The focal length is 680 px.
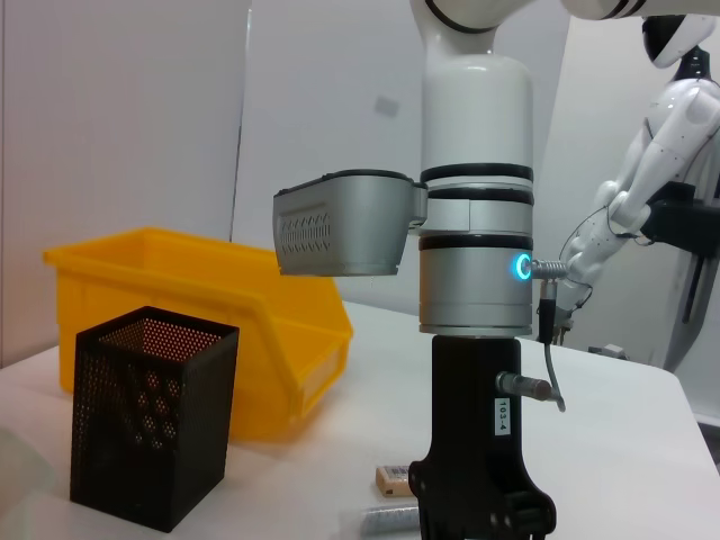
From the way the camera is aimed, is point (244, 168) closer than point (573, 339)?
Yes

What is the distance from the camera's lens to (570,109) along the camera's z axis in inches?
100.59

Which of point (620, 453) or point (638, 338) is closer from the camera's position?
point (620, 453)

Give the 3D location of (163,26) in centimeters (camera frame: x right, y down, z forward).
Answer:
(-20.0, -26.2, 73.4)

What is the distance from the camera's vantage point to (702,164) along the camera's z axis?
6.508 feet

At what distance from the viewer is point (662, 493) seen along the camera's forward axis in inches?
20.99

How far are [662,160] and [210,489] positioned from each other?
1.723 m

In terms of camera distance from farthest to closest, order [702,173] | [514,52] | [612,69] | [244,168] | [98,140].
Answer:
[612,69] → [702,173] → [244,168] → [514,52] → [98,140]

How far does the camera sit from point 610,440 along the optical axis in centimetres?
61.2

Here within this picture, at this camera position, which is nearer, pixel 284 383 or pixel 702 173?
pixel 284 383

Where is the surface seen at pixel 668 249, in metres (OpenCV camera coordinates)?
(1.179, -0.088, 2.576)

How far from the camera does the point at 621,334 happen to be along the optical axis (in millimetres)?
2683

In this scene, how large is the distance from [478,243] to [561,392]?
42.9 cm

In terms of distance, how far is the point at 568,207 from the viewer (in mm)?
2630

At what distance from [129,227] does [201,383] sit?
38.5 cm

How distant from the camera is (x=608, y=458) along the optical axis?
57.7cm

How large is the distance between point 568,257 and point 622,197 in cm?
24.0

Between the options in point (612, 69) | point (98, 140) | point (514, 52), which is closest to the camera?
point (98, 140)

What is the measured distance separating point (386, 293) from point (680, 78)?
1482mm

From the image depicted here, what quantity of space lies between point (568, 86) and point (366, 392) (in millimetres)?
2202

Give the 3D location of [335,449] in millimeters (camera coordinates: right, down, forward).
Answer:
(-13, 137, 532)

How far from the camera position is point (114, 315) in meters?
0.525

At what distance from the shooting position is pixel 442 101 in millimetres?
346
